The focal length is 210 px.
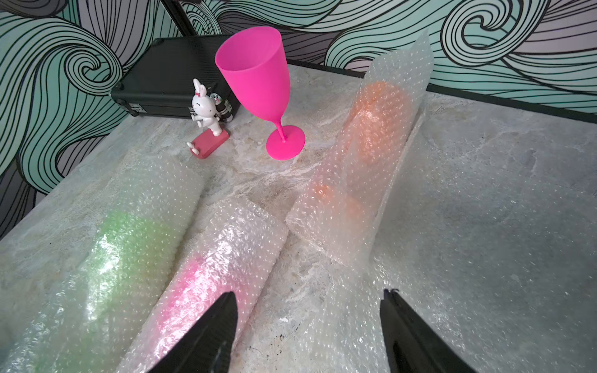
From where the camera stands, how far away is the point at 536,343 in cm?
21.2

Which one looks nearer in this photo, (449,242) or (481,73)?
(449,242)

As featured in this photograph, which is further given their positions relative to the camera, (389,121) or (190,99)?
(190,99)

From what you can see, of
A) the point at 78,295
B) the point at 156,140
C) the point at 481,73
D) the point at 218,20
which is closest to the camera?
the point at 78,295

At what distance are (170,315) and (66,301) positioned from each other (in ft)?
0.431

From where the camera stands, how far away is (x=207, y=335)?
0.074 m

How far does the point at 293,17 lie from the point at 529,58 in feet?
1.396

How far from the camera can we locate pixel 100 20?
19.29 inches

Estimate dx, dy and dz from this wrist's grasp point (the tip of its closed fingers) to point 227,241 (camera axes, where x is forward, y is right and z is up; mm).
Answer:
(134, -82, -7)

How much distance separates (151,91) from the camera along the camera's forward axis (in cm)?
44.4

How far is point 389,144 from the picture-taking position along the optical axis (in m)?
0.287

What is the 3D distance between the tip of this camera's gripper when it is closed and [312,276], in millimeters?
194

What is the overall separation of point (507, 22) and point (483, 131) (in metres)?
0.147

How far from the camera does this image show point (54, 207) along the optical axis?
16.68 inches

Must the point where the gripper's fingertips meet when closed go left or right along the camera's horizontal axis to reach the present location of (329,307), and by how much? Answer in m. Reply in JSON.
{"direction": "right", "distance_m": 0.034}

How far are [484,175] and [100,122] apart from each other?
2.780 feet

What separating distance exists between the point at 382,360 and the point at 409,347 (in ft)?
0.670

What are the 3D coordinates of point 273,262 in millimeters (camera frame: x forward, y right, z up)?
(265, -36, -92)

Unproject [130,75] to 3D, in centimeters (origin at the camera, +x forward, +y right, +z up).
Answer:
(49.2, -40.4, 24.0)

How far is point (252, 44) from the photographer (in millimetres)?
281

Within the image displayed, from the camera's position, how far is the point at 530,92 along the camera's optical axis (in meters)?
0.349

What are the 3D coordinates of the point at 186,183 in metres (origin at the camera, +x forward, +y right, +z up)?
(0.324, -0.179, 0.002)

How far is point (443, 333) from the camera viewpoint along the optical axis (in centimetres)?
22.9

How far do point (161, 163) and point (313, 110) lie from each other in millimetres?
279

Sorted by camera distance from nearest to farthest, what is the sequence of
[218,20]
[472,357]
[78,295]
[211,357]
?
[211,357] → [472,357] → [78,295] → [218,20]

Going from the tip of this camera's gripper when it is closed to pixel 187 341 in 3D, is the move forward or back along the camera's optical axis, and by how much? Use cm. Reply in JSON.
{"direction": "back", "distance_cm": 2.8}
